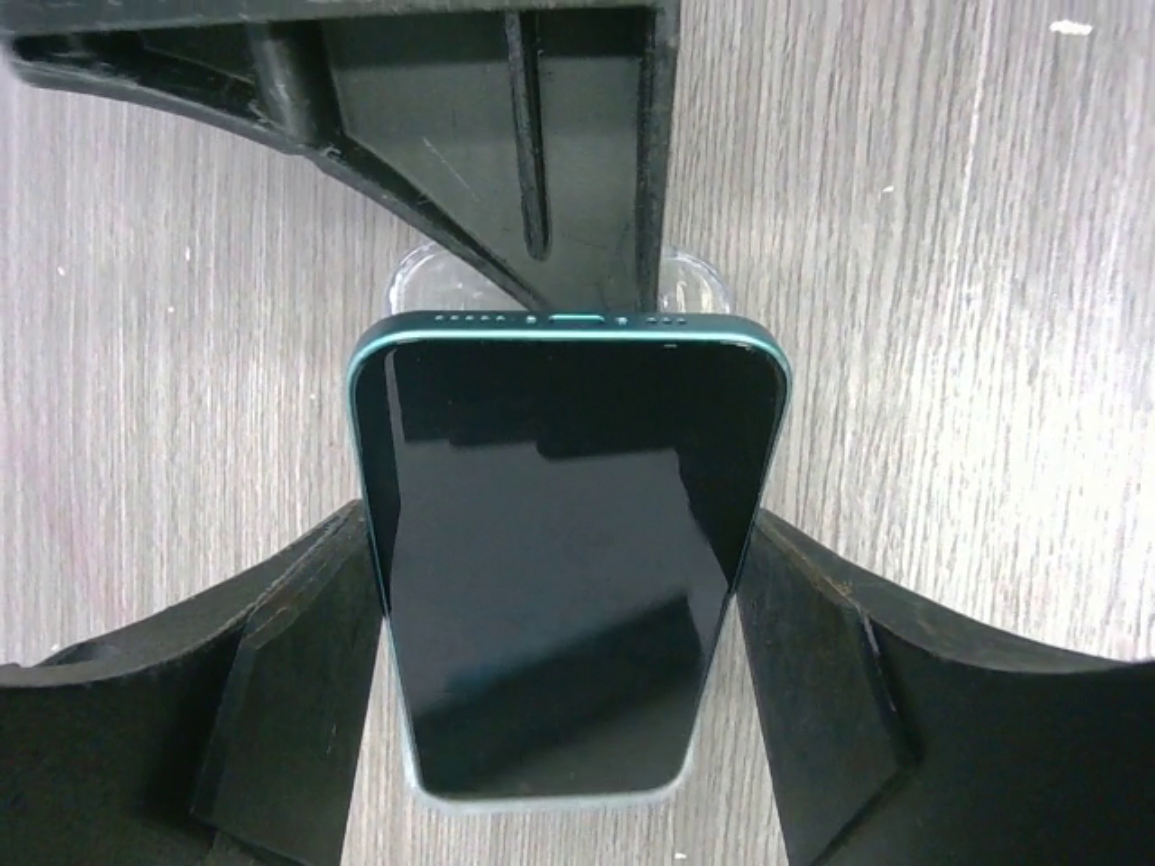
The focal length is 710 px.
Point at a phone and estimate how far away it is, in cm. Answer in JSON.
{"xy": [563, 468], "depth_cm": 11.5}
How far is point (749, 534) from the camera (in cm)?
12.9
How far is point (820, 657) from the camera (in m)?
0.099
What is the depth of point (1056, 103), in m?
0.175
